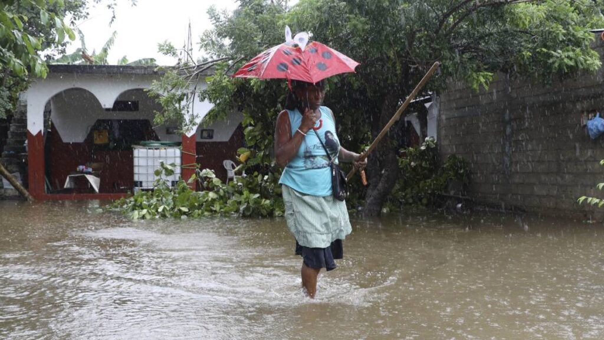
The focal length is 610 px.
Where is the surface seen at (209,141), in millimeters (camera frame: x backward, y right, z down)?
(-18438, -2795, -848)

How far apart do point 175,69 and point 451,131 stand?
18.9ft

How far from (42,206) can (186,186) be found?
3.90 metres

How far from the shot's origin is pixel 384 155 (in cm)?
1016

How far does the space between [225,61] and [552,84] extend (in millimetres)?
5184

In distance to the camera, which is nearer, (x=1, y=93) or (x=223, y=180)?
(x=1, y=93)

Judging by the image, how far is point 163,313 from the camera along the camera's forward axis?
4.09 m

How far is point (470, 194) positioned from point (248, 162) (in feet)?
14.6

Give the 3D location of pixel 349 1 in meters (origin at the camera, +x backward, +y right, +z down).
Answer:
(-7.71, 0.60, -2.13)

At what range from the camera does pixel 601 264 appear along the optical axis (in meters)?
5.73

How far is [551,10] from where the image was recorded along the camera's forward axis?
8086 mm

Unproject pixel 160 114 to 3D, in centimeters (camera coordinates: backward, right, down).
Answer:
(-1041, -242, -94)

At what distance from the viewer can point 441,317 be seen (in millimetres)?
3955

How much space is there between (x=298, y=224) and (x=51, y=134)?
1537cm

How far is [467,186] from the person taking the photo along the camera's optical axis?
12.0 m

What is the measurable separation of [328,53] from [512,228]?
5.26 m

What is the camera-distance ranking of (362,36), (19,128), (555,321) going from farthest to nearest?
(19,128), (362,36), (555,321)

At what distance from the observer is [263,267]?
5.81 m

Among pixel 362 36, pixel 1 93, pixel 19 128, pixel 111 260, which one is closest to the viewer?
pixel 111 260

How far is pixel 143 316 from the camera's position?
401 centimetres

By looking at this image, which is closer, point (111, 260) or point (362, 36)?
point (111, 260)

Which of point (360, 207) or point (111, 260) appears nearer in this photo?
point (111, 260)

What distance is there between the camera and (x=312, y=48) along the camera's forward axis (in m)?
4.30
